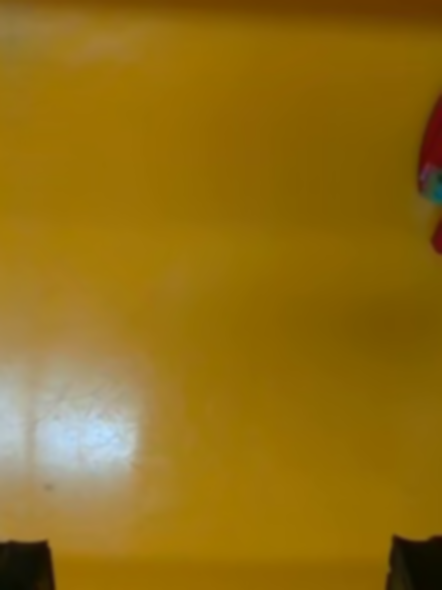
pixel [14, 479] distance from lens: 296 mm.
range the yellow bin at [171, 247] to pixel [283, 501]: 118 mm.
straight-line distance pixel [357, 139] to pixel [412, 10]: 44 mm.
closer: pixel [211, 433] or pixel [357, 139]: Pixel [357, 139].
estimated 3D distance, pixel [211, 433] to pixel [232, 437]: 8 mm.
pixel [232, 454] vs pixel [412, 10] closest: Pixel [412, 10].
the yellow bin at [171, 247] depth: 255 mm.
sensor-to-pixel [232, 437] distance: 291 mm.
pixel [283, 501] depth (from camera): 306 mm.
